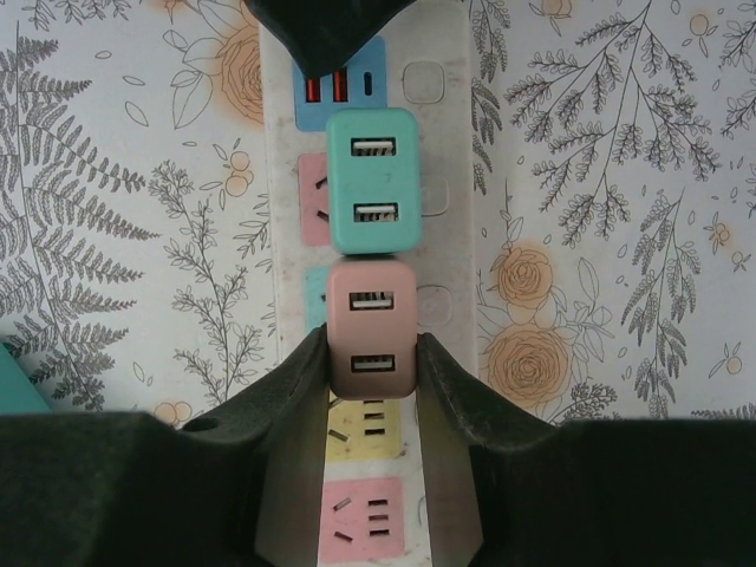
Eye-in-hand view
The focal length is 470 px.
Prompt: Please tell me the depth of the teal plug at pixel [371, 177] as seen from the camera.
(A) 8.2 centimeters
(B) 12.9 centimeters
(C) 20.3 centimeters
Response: B

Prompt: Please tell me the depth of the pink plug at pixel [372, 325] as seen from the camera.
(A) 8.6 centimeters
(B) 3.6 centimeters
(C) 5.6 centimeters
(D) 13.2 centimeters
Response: D

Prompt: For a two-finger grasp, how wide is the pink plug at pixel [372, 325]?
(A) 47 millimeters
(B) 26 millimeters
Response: B

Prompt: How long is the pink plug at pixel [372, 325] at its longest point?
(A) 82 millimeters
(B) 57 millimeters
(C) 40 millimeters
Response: C

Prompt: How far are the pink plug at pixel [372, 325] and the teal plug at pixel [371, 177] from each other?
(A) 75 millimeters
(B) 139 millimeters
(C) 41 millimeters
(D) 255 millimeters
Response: C

